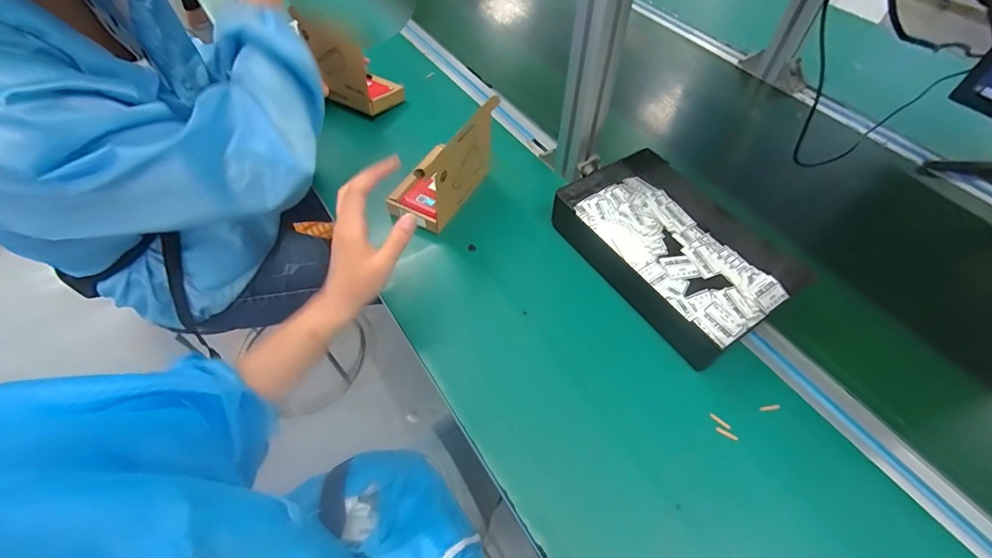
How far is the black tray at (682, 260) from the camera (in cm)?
52.8
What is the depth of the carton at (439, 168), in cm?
56.0
